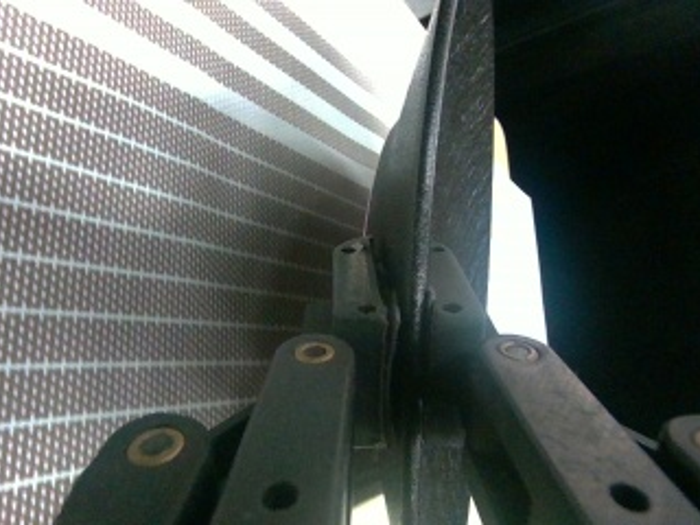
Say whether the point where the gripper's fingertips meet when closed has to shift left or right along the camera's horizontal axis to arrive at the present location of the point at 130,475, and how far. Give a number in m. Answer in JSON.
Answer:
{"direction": "left", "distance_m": 0.032}

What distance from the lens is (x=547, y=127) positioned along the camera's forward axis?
1.269 m

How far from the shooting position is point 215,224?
0.521 ft

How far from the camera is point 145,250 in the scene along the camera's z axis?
136 mm

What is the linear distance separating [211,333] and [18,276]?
0.057 metres

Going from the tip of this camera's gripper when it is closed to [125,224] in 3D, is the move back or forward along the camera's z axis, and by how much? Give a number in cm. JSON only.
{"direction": "forward", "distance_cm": 1.9}

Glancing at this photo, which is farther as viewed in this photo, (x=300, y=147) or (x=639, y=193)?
(x=639, y=193)

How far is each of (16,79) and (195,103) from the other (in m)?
0.055

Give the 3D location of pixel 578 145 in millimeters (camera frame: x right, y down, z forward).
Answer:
(585, -300, 1221)

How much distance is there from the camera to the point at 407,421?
83mm

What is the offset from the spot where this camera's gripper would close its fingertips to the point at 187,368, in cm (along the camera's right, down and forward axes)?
(-5.7, 2.4, 2.8)

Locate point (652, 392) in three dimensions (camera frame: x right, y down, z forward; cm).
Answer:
(65.3, 28.1, 102.6)

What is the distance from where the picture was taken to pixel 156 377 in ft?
0.438

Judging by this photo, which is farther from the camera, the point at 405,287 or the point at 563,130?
the point at 563,130

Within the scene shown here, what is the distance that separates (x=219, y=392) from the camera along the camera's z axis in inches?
5.94

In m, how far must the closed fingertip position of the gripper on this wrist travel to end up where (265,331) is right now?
0.072

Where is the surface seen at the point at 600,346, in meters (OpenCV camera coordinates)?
(0.577, 0.194, 1.097)

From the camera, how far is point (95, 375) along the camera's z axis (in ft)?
0.391

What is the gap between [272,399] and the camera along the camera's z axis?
0.206ft

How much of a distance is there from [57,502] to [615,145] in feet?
4.372

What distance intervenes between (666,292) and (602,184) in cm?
29.3

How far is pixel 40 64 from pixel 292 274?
104 mm

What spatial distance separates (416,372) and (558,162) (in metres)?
1.299

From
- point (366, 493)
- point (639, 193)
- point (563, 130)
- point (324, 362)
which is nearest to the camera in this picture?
point (324, 362)

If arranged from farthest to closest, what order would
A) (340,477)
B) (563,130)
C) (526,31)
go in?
(526,31)
(563,130)
(340,477)

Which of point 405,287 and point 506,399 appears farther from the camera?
point 405,287

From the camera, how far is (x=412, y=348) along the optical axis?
0.273ft
